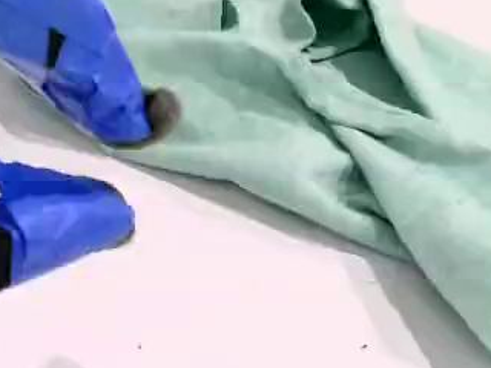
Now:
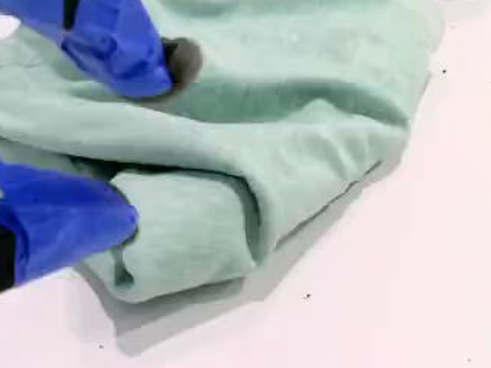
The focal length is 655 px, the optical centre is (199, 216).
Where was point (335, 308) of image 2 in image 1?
[391, 360]
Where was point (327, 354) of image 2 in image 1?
out of view
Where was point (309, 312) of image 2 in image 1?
[362, 357]
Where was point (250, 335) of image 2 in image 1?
out of view
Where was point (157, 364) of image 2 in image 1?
out of view
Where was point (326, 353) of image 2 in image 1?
out of view
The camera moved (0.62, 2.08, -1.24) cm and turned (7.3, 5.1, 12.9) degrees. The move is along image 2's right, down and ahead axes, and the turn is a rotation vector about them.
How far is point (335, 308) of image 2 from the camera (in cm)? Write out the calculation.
Same point in image 1: (391, 360)
Lens distortion: too large to triangulate
Depth by eye ≈ 16.2 cm
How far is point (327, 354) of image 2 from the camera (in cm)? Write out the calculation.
Same point in image 1: out of view, so can't triangulate
Depth by eye ≈ 15.0 cm
